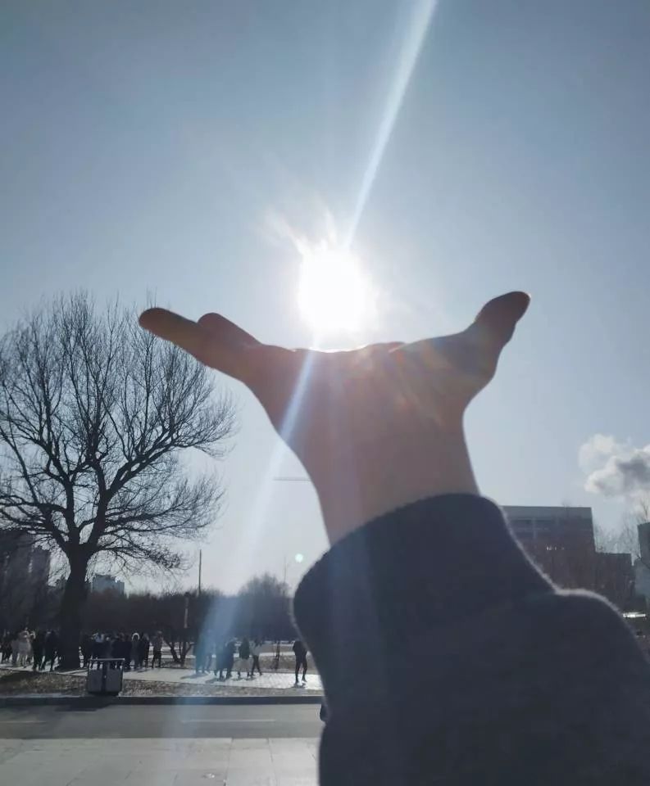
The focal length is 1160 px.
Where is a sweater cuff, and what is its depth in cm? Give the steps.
Position in the image: (409, 580)
Opposite edges: (301, 632), (510, 534)
Span in the image = √((510 − 301)² + (632 − 534)²) = 231 px
True span ≈ 10.0 cm
Distance from the camera = focal length × true span / span in the image = 1160 × 10.0 / 231 = 50.2 cm
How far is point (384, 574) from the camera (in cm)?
50.0
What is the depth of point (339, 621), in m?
0.501
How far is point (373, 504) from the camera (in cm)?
50.7
